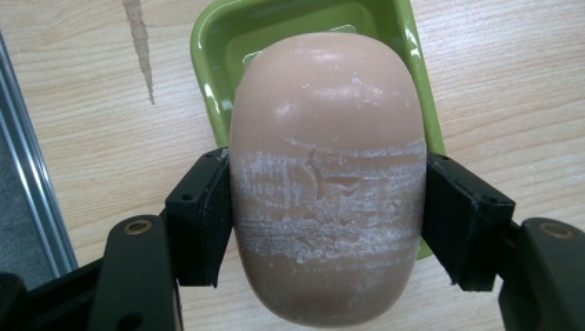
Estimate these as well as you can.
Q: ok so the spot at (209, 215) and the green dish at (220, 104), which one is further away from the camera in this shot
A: The green dish at (220, 104)
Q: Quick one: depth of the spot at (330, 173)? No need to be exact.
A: ~7cm
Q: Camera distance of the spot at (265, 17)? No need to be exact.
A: ~13cm
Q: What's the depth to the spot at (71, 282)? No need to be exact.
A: ~6cm
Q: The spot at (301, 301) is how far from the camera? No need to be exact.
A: ~8cm
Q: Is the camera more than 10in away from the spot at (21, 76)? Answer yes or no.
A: No
